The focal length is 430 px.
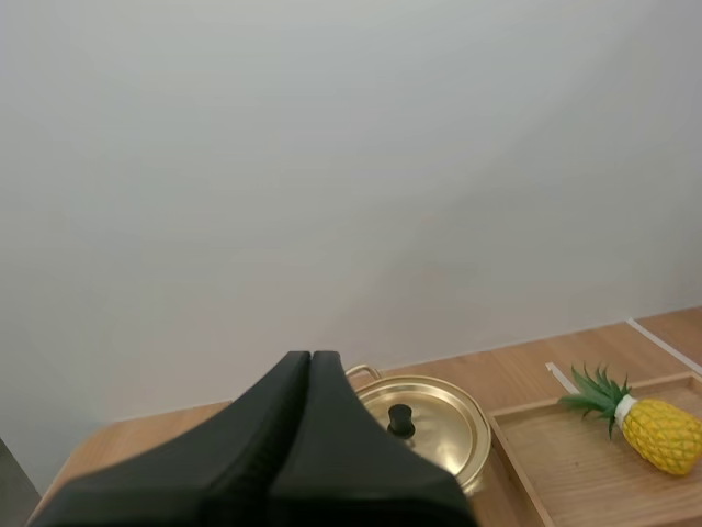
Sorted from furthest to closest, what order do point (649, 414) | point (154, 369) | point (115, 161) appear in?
point (154, 369) → point (115, 161) → point (649, 414)

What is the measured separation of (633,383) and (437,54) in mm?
447

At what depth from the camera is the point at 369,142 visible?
508mm

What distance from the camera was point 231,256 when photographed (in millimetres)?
544

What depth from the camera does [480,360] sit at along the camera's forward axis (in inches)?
24.64

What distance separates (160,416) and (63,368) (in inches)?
5.74

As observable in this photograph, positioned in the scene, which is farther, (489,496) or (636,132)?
(636,132)

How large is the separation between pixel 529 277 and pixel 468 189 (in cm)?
16.5

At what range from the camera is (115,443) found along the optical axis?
581 millimetres

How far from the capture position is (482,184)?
0.55 m

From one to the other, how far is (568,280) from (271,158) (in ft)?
1.47

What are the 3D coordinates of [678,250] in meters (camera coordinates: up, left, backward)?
(0.010, -0.471, -0.620)

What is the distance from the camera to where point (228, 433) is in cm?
7.0

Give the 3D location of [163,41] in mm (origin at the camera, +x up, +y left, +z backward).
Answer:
(225, 200, -442)

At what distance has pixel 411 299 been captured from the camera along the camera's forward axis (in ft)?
1.96

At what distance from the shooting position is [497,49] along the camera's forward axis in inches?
19.11

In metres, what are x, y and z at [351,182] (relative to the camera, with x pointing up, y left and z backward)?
(0.091, 0.006, -0.524)

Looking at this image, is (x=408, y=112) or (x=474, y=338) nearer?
(x=408, y=112)

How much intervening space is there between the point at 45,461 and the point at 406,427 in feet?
1.85

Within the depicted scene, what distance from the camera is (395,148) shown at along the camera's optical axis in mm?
515

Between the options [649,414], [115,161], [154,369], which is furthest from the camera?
[154,369]

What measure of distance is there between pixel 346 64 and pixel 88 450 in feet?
1.97

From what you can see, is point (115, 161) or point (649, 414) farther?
point (115, 161)
